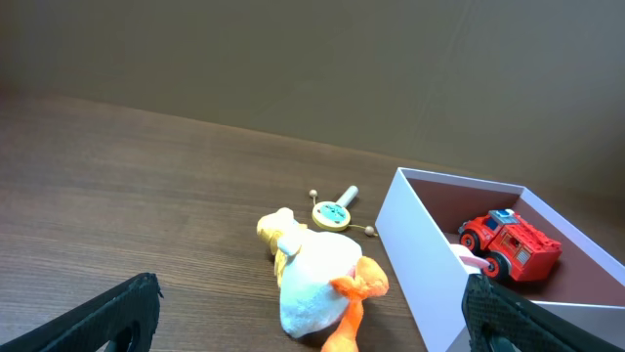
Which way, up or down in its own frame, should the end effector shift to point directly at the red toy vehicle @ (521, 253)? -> down
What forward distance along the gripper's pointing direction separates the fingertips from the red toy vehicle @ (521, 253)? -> 20.7 centimeters
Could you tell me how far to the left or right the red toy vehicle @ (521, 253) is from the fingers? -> 23.3 centimeters to the right
